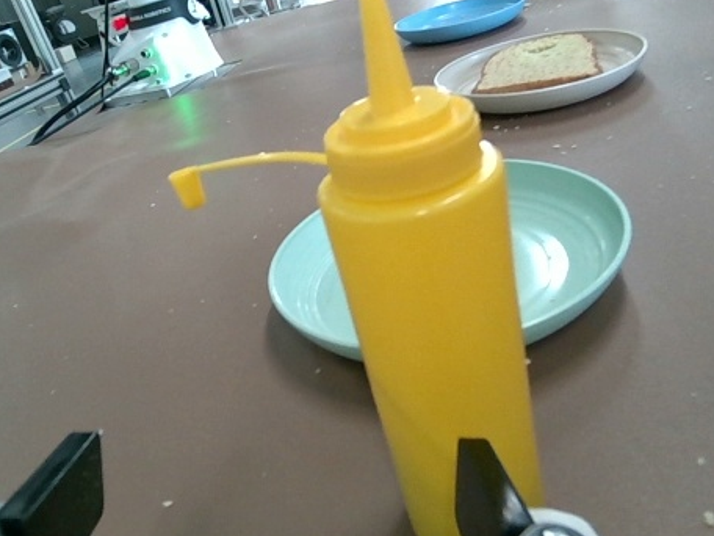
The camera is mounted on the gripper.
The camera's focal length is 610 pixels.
Measured in the wrist cam image, the bottle at pixel (412, 199)'s vertical distance from the end effector's aim line is 6.9 cm up.
Getting the TCP in line with the mint-green plate at pixel (569, 220) takes 15.4 cm right and 4.4 cm up.
The axial distance from the jaws to the mint-green plate at pixel (569, 220) is 19.0 cm.
To reach the bottle at pixel (412, 199), the hand has to go right.
